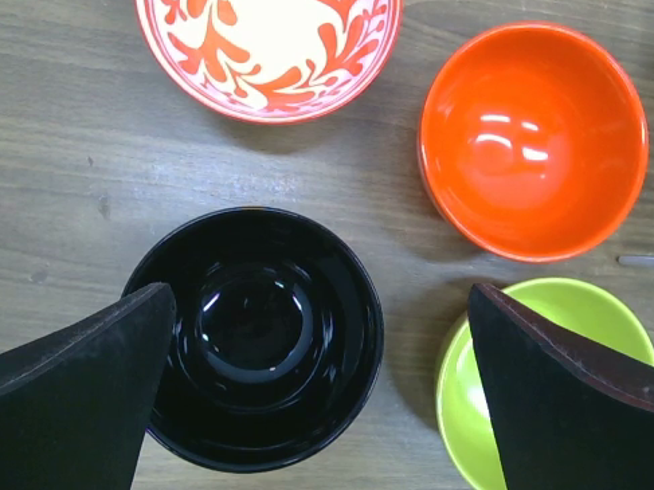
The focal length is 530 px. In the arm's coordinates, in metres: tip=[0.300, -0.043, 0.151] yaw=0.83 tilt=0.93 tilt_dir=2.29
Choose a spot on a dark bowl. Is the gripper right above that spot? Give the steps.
Dark bowl: at (277, 352)
Going straight down, the gripper lands at: (296, 280)
Offset right in the picture ≈ -0.009 m
Offset up in the picture ≈ -0.036 m
Picture right, in the arm's axes = (cos(yaw), sin(yaw)) = (cos(0.83), sin(0.83)) = (0.675, 0.738)
Picture up, in the arm's axes = (-sin(yaw), cos(yaw)) = (-0.738, 0.675)
Move = offset right × picture right + offset up × picture up = -0.009 × (0.675, 0.738) + (-0.036) × (-0.738, 0.675) = (0.020, -0.031) m
New position = tip + move = (0.300, -0.043) + (0.020, -0.031) = (0.320, -0.074) m
Length of the move = √(0.020² + (-0.031)²) = 0.037 m
Lined up (within 0.02 m)? 0.037 ≥ 0.02, so no
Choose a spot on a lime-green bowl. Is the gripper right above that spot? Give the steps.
Lime-green bowl: at (587, 310)
Going straight down, the gripper lands at: (296, 280)
Offset right in the picture ≈ 0.146 m
Offset up in the picture ≈ -0.016 m
Picture right, in the arm's axes = (cos(yaw), sin(yaw)) = (cos(0.83), sin(0.83)) = (0.675, 0.738)
Picture up, in the arm's axes = (-sin(yaw), cos(yaw)) = (-0.738, 0.675)
Move = offset right × picture right + offset up × picture up = 0.146 × (0.675, 0.738) + (-0.016) × (-0.738, 0.675) = (0.110, 0.097) m
New position = tip + move = (0.300, -0.043) + (0.110, 0.097) = (0.410, 0.054) m
Length of the move = √(0.110² + 0.097²) = 0.147 m
Lined up (within 0.02 m)? 0.147 ≥ 0.02, so no
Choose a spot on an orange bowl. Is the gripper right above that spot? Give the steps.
Orange bowl: at (533, 130)
Going straight down, the gripper lands at: (296, 280)
Offset right in the picture ≈ 0.122 m
Offset up in the picture ≈ 0.077 m
Picture right, in the arm's axes = (cos(yaw), sin(yaw)) = (cos(0.83), sin(0.83)) = (0.675, 0.738)
Picture up, in the arm's axes = (-sin(yaw), cos(yaw)) = (-0.738, 0.675)
Move = offset right × picture right + offset up × picture up = 0.122 × (0.675, 0.738) + 0.077 × (-0.738, 0.675) = (0.026, 0.142) m
New position = tip + move = (0.300, -0.043) + (0.026, 0.142) = (0.326, 0.099) m
Length of the move = √(0.026² + 0.142²) = 0.144 m
Lined up (within 0.02 m)? 0.144 ≥ 0.02, so no
